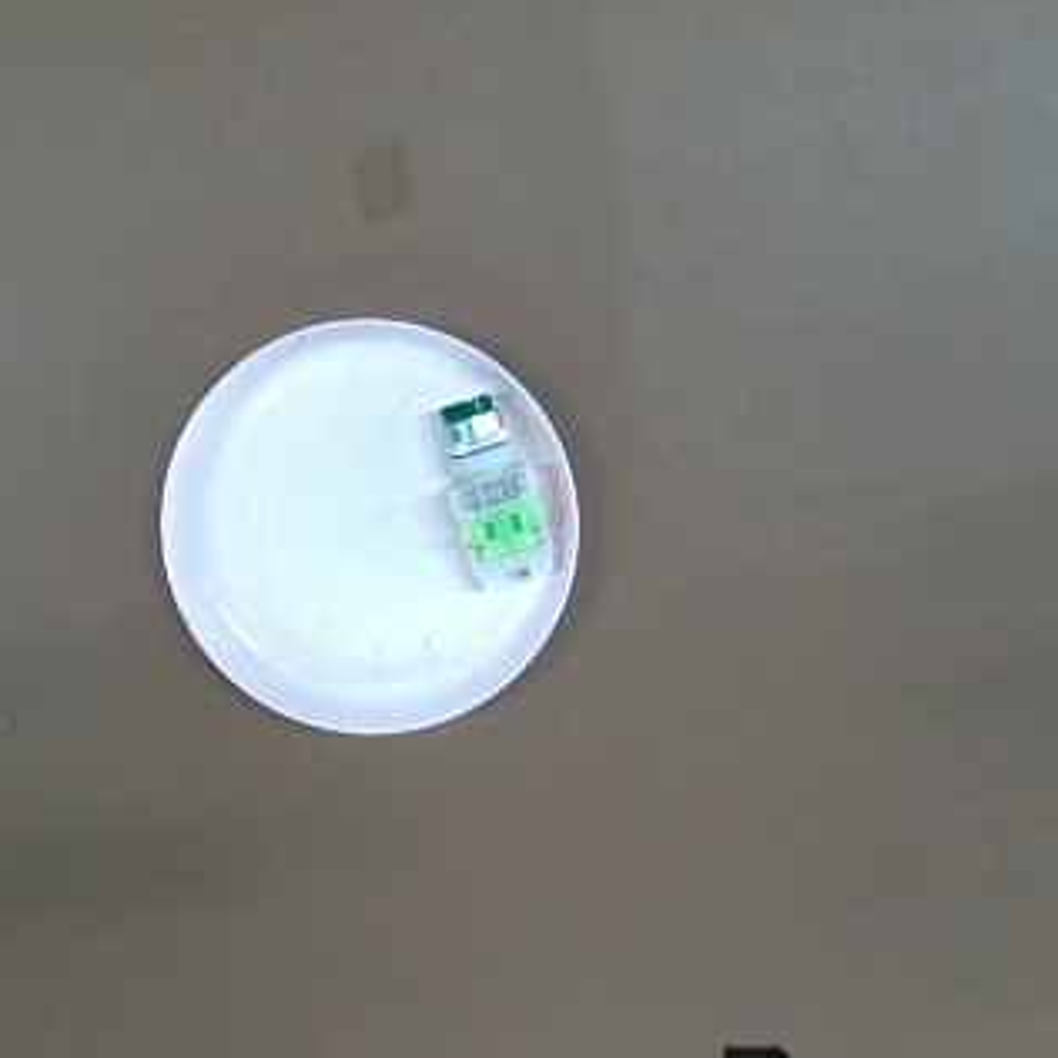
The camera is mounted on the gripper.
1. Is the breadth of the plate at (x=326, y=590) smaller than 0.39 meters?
Yes
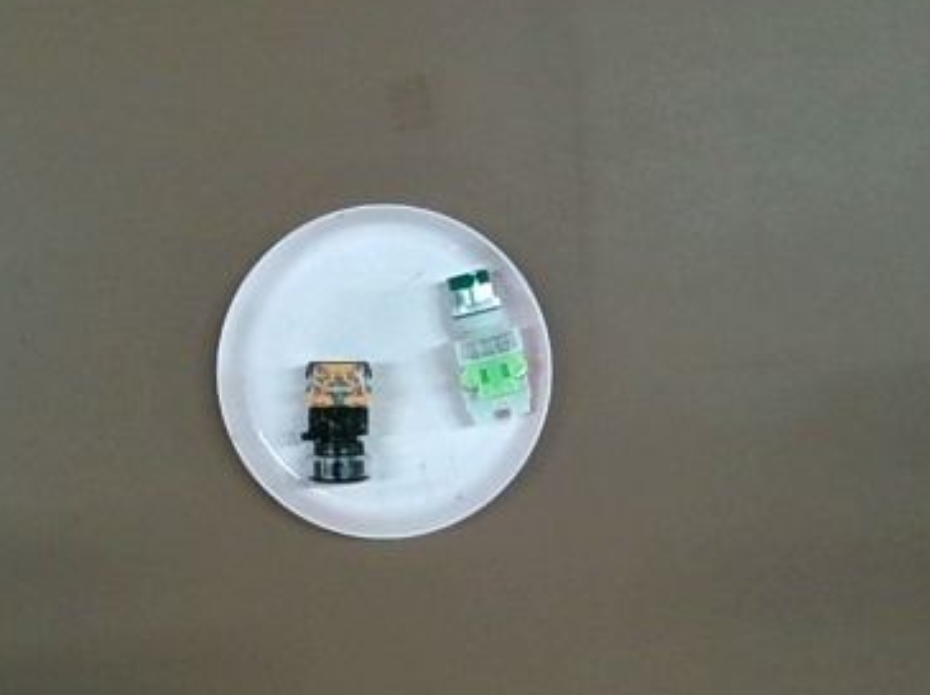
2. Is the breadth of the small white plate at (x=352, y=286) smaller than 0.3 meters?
Yes
